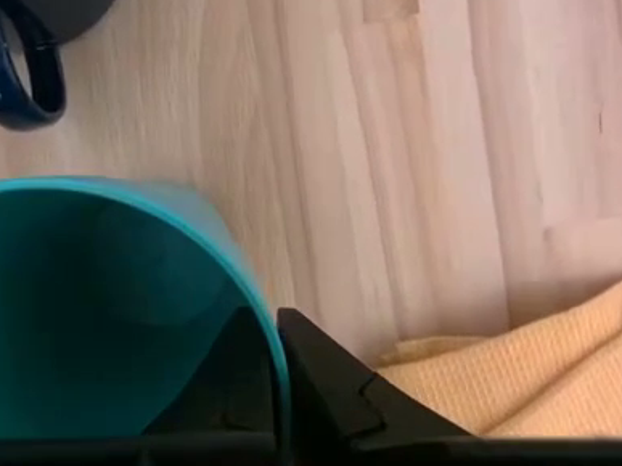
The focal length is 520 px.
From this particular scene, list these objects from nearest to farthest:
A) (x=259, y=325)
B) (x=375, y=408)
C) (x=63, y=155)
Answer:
1. (x=375, y=408)
2. (x=259, y=325)
3. (x=63, y=155)

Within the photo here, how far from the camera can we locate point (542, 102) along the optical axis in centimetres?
26.9

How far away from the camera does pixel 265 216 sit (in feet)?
0.840

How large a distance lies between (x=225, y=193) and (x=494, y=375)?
14.9 centimetres

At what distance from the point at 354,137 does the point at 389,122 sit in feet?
0.060

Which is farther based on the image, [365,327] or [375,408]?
[365,327]

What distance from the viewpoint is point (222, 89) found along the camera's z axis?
24.7cm

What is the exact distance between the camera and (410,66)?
0.850ft

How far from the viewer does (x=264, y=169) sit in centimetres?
25.4

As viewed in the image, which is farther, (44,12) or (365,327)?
(365,327)

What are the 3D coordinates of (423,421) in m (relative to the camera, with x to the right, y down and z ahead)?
(0.013, 0.023, 0.065)

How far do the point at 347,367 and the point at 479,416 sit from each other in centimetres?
19.0

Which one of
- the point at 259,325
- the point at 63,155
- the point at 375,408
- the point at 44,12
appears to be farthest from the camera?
the point at 63,155

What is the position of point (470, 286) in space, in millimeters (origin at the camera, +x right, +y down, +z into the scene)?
(77, 27, 273)

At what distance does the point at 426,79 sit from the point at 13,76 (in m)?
0.187

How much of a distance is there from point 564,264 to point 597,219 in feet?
0.087

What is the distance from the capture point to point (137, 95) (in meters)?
0.238

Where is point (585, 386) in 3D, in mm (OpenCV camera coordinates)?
(122, 70, 255)

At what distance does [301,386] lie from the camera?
0.080 metres

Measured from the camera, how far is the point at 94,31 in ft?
0.758

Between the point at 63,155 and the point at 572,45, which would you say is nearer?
the point at 63,155

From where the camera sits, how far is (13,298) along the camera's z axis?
13.2 centimetres

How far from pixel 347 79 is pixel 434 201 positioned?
73 mm
